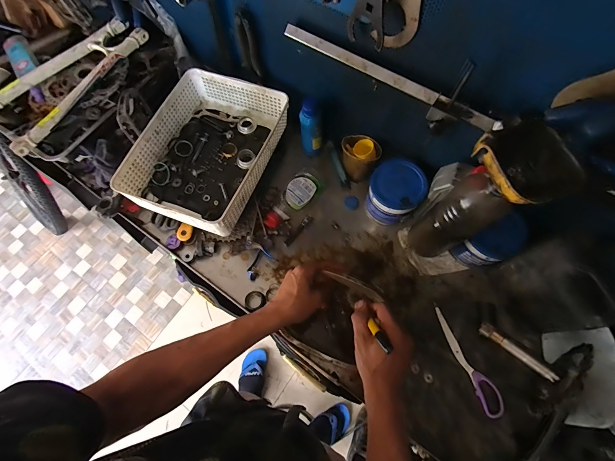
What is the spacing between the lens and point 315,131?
0.65 meters

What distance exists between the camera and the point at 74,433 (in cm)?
28.0

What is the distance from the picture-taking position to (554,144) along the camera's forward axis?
0.36 m

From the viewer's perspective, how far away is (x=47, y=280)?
1461mm

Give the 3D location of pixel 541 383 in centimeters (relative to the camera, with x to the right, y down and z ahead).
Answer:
(37.7, 24.8, 51.0)

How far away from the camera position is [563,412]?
467 millimetres

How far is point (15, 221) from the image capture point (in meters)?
1.59

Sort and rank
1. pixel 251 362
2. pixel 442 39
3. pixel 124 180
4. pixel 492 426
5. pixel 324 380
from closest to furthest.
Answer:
pixel 442 39 < pixel 492 426 < pixel 124 180 < pixel 324 380 < pixel 251 362

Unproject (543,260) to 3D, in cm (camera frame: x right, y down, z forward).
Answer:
(35.9, 4.6, 48.1)

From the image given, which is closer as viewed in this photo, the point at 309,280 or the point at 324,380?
the point at 309,280

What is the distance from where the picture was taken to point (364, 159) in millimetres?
612

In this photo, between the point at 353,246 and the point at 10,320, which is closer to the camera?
the point at 353,246

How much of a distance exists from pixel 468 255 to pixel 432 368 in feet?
0.71

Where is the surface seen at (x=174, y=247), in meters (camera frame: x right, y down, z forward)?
(-0.284, 0.037, 0.634)

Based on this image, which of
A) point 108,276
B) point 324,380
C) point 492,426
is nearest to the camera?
point 492,426

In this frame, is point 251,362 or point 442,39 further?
point 251,362

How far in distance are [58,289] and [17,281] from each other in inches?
9.24

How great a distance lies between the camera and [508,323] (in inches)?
22.47

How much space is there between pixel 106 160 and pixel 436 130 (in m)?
0.63

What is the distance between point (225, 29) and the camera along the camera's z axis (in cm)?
62.4

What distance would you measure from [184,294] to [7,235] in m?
1.02

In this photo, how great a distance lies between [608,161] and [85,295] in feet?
6.02

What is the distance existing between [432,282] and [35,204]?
186.7 cm
